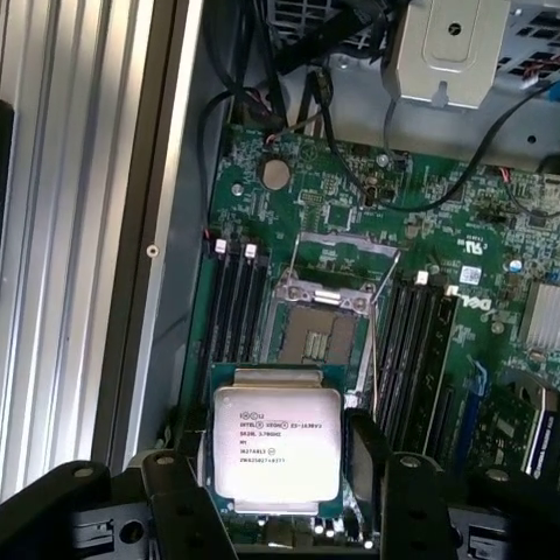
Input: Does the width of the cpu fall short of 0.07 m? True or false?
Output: True
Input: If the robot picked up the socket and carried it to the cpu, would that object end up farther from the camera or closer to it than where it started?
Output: Closer
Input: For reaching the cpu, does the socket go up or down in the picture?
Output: Down
